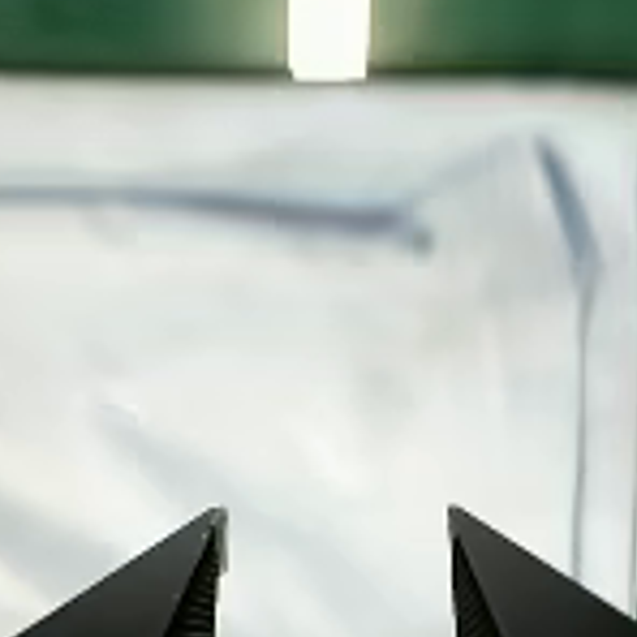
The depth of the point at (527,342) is 0.225 metres.
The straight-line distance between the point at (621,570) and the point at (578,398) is 0.045 metres.
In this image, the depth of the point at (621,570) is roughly 0.234 metres.
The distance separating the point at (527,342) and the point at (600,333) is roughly 0.016 metres.
